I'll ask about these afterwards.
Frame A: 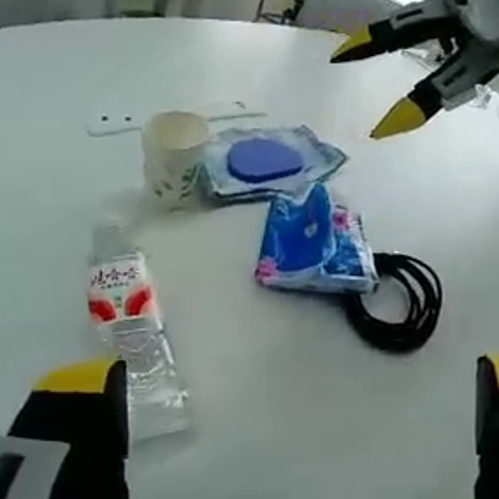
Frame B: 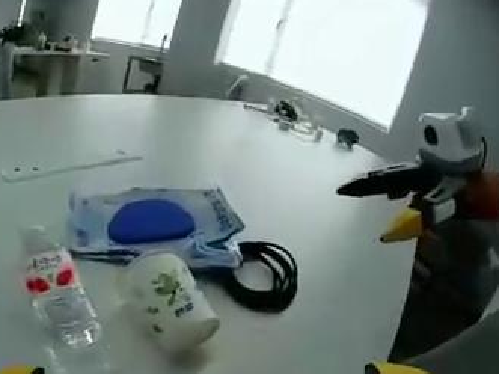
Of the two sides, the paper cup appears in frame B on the left.
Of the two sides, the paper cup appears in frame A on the left.
